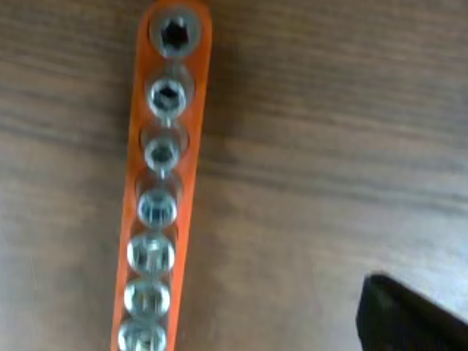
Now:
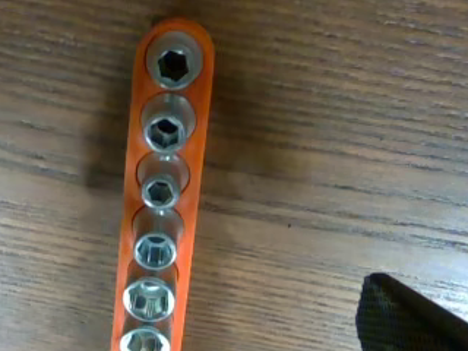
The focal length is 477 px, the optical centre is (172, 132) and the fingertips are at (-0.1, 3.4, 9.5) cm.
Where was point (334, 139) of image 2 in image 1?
[326, 108]
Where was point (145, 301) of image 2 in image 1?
[147, 257]
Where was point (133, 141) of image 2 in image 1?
[136, 107]
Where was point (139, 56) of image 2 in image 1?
[142, 27]
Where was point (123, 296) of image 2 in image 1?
[126, 250]
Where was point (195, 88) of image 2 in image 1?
[194, 57]
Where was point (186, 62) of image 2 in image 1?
[187, 32]
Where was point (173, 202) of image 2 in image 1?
[173, 164]
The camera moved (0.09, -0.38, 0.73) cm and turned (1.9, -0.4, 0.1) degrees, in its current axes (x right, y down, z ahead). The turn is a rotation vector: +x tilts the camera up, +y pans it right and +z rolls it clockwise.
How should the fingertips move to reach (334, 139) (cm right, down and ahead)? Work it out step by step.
Match in image 1: (326, 108)
Lens distortion: small
Without the rotation = (326, 108) rotated by (-1.9, 0.4, -0.1) degrees = (329, 124)
Parallax in y = 124 − 139 = -15 px
Pixels from centre = 124 − 132 = -8 px
Depth = (focal length × move down − pixels from centre × move ahead) / parallax = (477 × (-0.38) − (-8) × 0.73) / (-15) = (-181.26 − (-5.84)) / (-15) = -175.42 / (-15) = 11.7 cm
Right of the camera = (x − centre x) × depth / focal length = (334 − 172) × 11.7 / 477 = 4.0 cm
Down from the camera = (y − centre y) × depth / focal length = (139 − 132) × 11.7 / 477 = 0.2 cm
From the fingertips = (right, down, depth) − fingertips = (4.0, 0.2, 11.7) − (-0.1, 3.4, 9.5) = (4.1, -3.2, 2.2) cm
Is that point where the fingertips would close? no
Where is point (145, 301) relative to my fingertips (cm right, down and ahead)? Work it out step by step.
Match in image 1: (147, 257)
Lens distortion: small
Without the rotation = (147, 257) rotated by (-1.9, 0.4, -0.1) degrees = (150, 274)
Parallax in y = 274 − 301 = -27 px
Pixels from centre = 274 − 132 = 142 px
Depth = (focal length × move down − pixels from centre × move ahead) / parallax = (477 × (-0.38) − 142 × 0.73) / (-27) = (-181.26 − 103.66) / (-27) = -284.92 / (-27) = 10.6 cm
Right of the camera = (x − centre x) × depth / focal length = (145 − 172) × 10.6 / 477 = -0.6 cm
Down from the camera = (y − centre y) × depth / focal length = (301 − 132) × 10.6 / 477 = 3.8 cm
From the fingertips = (right, down, depth) − fingertips = (-0.6, 3.8, 10.6) − (-0.1, 3.4, 9.5) = (-0.5, 0.4, 1.1) cm
Is that point where the fingertips would close? maybe
